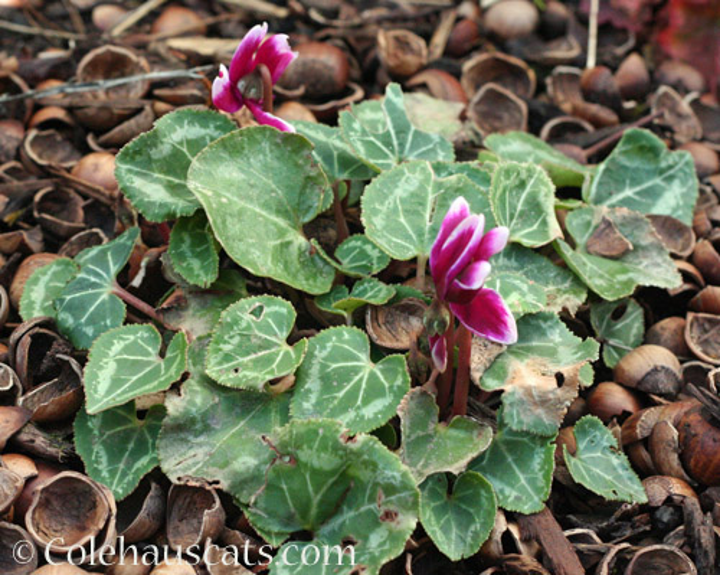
Need depth of the pink cyclamen flower near (468, 278) from the camera. I need it in mm. Leave out the unit. 279
Which is nearer to us in this shot, the brown nut husk near (72, 515) or the spot at (98, 218)? brown nut husk near (72, 515)
Give the depth of the heart-shaped leaf near (265, 203) relative to the camera. I need it in mm. Leave out the unit. 334
How far off is the leaf stem near (448, 369) from whoever took this picture? I need it in mm. Leave out the unit. 320
Give the depth of the small new leaf near (349, 381) relative to the camera. I need it in mm. Leave out the unit. 315
